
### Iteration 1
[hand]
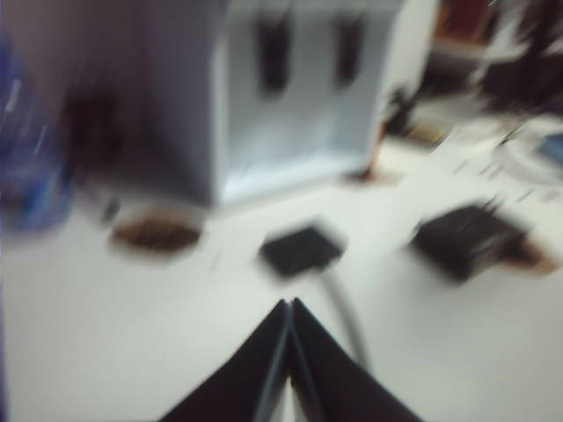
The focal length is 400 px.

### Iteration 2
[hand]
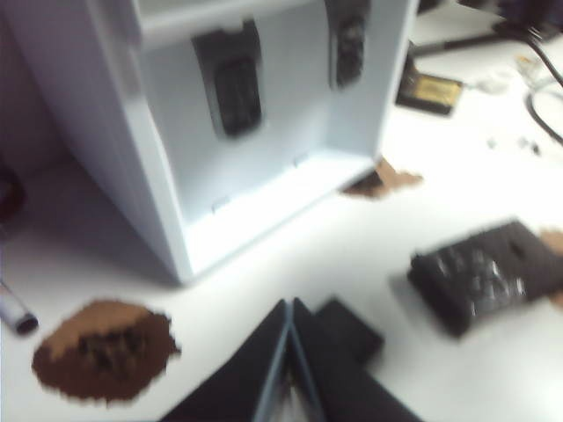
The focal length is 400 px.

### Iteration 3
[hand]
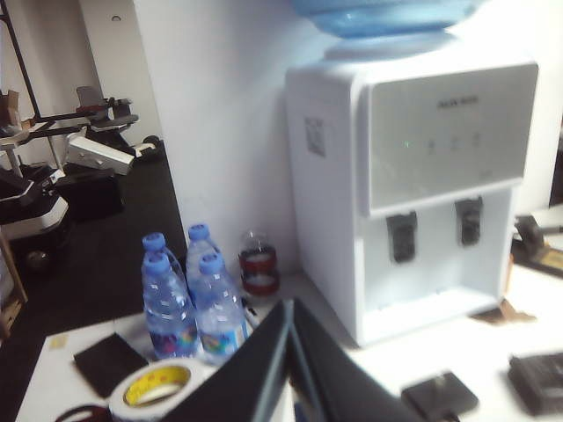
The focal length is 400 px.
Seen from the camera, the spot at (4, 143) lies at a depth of 283.5 cm.
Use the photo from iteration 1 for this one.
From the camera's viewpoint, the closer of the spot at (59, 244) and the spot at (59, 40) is the spot at (59, 244).
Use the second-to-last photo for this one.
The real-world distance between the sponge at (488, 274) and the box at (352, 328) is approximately 11.3 cm.
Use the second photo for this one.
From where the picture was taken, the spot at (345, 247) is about 37.2 cm away.
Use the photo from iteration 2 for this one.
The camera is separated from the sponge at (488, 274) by 30.6 cm.
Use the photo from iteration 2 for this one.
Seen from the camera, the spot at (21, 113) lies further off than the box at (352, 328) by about 12.0 cm.
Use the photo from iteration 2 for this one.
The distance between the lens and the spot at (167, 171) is 26.4 cm.
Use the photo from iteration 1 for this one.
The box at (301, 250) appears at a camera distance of 38.7 cm.
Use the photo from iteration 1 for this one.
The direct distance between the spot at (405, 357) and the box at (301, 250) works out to 13.1 cm.
